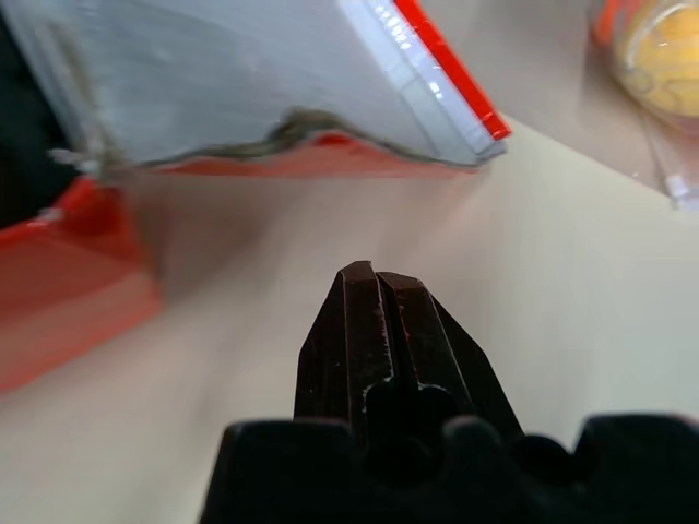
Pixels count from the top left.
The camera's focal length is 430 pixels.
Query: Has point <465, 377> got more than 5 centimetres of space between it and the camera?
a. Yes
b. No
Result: a
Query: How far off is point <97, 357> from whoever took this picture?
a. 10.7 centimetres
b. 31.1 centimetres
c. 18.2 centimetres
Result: a
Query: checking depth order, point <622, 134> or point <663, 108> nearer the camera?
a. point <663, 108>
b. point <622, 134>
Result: a
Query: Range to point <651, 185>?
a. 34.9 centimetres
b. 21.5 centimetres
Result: b
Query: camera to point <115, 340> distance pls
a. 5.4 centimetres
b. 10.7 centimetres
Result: b
